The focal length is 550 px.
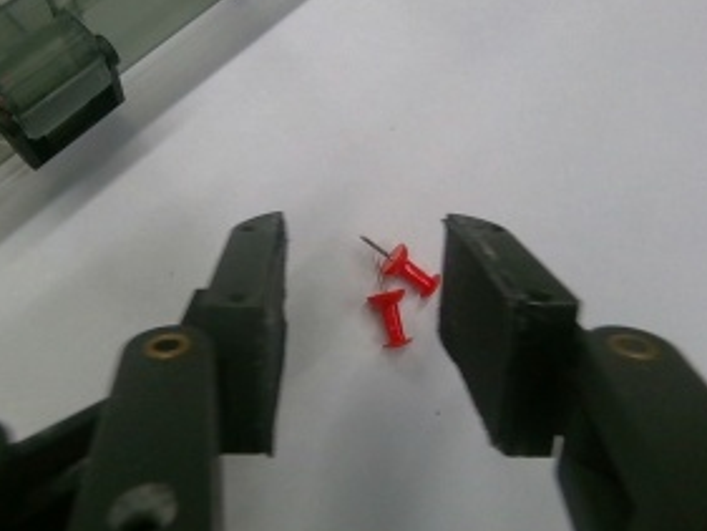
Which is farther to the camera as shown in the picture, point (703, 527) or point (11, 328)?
point (11, 328)

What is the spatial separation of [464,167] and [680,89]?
8.0cm

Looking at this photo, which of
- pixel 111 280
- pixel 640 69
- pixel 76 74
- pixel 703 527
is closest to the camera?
pixel 703 527

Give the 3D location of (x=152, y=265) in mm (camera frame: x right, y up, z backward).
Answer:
(-47, 0, -125)

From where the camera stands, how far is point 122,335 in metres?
0.120

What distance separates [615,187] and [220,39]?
0.118m

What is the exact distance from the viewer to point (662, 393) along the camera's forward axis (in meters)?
0.066

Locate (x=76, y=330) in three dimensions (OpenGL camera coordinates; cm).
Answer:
(-6.2, -1.5, -11.8)

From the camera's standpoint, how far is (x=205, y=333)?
7.2 centimetres

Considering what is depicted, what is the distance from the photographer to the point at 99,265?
12.2 centimetres

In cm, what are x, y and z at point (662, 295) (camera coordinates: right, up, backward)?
(8.4, -0.8, -15.7)

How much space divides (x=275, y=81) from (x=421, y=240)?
0.057 meters

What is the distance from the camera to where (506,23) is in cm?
16.6

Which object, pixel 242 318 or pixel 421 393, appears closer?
pixel 242 318

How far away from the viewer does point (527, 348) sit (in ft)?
0.253

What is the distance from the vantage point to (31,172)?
122 millimetres

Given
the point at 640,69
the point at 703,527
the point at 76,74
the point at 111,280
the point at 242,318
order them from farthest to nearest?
the point at 640,69
the point at 111,280
the point at 76,74
the point at 242,318
the point at 703,527

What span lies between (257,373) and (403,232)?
0.077m

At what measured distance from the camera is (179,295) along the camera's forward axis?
0.125 meters

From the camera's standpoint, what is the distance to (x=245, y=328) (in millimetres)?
72

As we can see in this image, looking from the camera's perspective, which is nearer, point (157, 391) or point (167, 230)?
point (157, 391)

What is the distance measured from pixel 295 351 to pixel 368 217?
0.039 m

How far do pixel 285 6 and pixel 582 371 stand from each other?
12.4cm
